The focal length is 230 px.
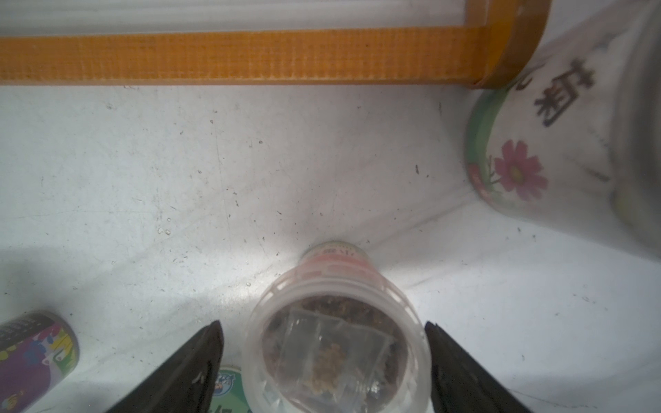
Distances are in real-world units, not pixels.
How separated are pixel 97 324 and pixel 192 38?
7.59 inches

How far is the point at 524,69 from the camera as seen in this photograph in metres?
0.10

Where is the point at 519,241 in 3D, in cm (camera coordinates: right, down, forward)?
(11.3, 1.9, 13.1)

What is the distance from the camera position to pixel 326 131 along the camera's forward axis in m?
0.13

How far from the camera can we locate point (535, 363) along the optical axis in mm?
141

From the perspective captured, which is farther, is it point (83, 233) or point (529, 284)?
point (83, 233)

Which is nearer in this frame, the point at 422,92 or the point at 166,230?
the point at 422,92

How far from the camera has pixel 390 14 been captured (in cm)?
12.1

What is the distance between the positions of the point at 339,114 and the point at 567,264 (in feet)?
0.49

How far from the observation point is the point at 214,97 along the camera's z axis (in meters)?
0.14

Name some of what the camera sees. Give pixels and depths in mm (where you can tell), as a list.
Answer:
- seed container (336, 343)
- shelf (250, 57): 113 mm
- flower-printed jar (529, 153): 84 mm

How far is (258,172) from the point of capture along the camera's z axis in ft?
0.46

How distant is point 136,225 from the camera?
0.15 meters

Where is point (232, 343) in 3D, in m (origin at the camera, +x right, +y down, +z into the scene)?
(-0.061, 0.088, 0.159)

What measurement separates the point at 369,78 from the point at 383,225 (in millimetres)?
74

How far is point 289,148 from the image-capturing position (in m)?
0.14

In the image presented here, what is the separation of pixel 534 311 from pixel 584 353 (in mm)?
38
